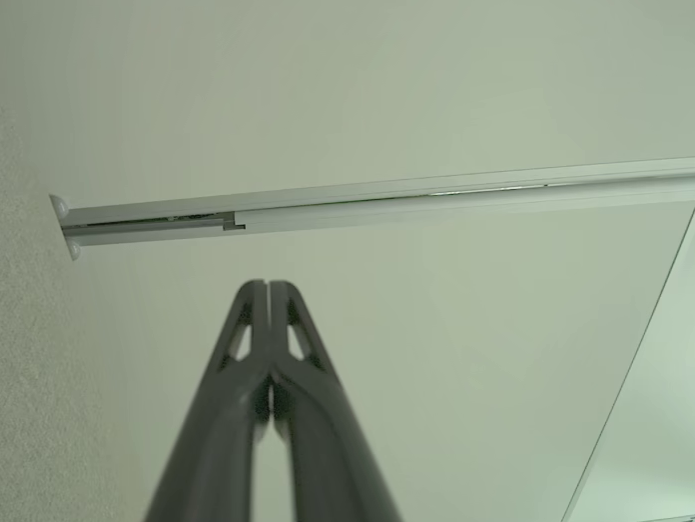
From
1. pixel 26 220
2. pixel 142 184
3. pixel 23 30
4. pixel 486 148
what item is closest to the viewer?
pixel 26 220

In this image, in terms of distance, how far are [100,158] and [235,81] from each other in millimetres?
221

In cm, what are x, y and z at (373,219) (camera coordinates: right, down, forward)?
(4.1, -6.6, 78.2)

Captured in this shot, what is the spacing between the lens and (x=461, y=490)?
120.3 centimetres

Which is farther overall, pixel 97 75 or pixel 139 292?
pixel 139 292

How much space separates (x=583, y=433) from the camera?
1.17m

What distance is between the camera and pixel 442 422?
3.477 feet

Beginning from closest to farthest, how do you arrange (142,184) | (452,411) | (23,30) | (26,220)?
(26,220) < (23,30) < (142,184) < (452,411)

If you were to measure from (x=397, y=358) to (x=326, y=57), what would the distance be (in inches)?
21.95

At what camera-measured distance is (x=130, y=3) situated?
56.0cm

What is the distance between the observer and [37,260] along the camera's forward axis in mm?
310

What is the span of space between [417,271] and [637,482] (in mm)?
931

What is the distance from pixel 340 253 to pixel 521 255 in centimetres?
31.2

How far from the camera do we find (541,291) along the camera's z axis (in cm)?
92.0

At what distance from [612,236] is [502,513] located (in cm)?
79.6

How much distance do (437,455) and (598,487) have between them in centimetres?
47.0

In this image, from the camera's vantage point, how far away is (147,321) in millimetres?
799

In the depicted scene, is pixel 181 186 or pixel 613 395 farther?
pixel 613 395

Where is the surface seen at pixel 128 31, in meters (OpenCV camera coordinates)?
(-0.274, -0.291, 0.576)

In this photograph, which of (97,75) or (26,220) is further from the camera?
(97,75)

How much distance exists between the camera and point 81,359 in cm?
37.2

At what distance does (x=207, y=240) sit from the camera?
74.9 cm

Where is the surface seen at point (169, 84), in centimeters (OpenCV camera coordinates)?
(-23.6, -23.6, 61.9)
